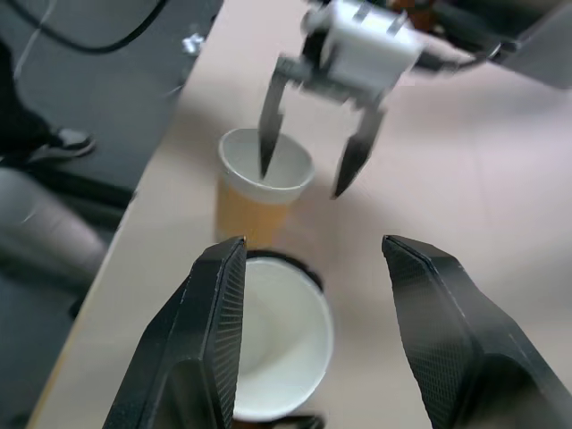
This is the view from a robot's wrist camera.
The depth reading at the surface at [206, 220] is 31cm.
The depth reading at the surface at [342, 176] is 26cm.
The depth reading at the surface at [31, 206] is 39cm.
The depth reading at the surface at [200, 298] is 7cm.
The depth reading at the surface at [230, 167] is 23cm.
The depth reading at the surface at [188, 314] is 7cm.
